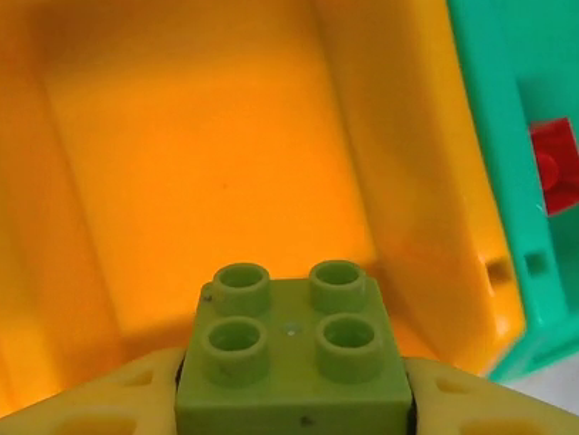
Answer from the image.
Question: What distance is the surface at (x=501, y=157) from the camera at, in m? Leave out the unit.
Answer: 0.138

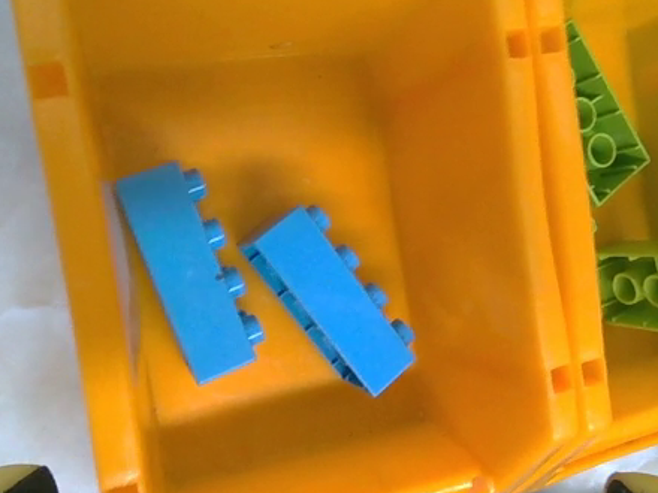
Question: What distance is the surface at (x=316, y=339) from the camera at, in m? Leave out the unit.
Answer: 0.202

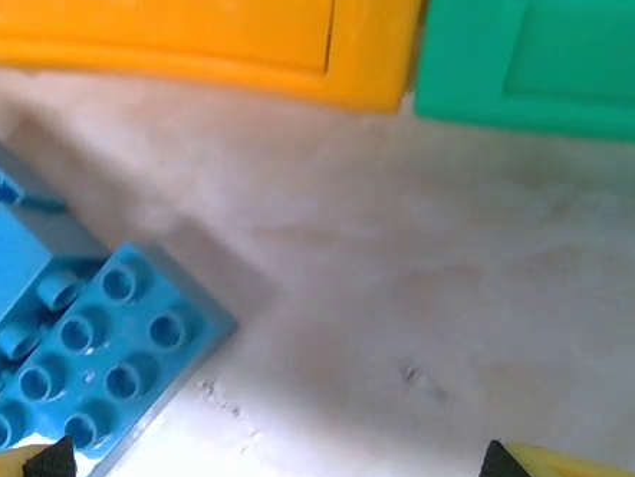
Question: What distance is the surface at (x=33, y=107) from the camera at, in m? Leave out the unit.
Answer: 0.159

